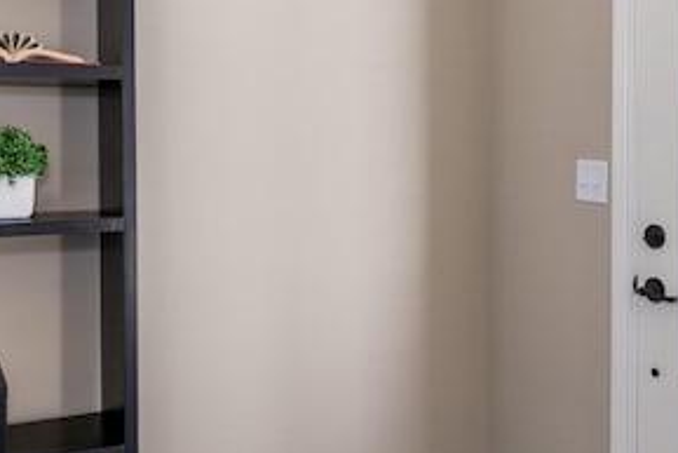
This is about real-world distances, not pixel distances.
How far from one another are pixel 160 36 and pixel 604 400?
5.33ft

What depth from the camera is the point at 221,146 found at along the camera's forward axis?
2444 millimetres

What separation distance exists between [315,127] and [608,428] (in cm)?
122

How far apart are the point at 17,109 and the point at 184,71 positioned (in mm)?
456

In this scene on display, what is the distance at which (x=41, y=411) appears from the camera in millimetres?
2281

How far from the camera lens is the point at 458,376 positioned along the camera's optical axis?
9.55 ft

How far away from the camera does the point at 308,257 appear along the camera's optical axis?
2.61 meters

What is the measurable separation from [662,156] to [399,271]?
0.93m

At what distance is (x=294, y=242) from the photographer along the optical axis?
2582 mm

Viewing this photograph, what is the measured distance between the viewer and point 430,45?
2739 mm

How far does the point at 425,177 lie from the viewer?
9.13 ft

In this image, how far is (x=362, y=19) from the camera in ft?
8.59

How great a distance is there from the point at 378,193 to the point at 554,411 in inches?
34.2

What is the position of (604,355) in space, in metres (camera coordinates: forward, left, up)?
(2.43, -0.76, -0.36)

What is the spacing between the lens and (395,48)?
2.68 metres

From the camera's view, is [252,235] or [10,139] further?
[252,235]

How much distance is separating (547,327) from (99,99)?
150 cm

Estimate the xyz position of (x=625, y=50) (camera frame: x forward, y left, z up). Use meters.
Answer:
(2.26, -0.79, 0.48)

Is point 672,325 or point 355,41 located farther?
point 355,41

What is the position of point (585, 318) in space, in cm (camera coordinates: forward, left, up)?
(249, -73, -27)

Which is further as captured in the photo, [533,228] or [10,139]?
[533,228]
